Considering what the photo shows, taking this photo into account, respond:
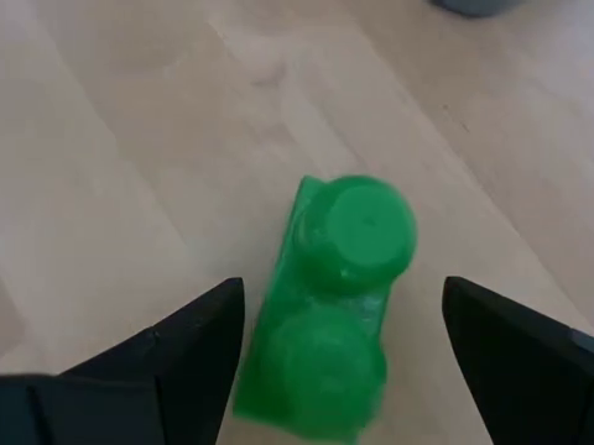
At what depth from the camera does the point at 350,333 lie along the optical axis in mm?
87

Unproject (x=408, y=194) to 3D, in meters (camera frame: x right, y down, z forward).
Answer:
(0.037, -0.009, 0.133)

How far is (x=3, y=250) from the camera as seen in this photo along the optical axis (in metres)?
0.11

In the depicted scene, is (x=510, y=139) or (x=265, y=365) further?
(x=510, y=139)

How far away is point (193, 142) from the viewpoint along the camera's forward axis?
12.6cm

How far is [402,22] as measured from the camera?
15.2 cm

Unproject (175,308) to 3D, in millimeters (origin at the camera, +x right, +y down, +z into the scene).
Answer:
(-34, 24, 112)

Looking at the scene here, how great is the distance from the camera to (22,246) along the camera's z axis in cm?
11.1

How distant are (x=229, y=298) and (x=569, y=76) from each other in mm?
160

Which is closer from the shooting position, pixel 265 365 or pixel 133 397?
pixel 133 397

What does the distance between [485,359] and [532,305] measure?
59mm

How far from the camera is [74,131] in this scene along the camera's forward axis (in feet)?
0.40

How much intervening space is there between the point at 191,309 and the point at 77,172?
63mm

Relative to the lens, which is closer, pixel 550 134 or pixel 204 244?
pixel 204 244

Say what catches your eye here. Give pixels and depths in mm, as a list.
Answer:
- small green block [338,314]: 89 mm

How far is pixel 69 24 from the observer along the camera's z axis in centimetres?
13.0

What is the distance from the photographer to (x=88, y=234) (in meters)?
0.11

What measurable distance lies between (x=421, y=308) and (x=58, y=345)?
0.337ft
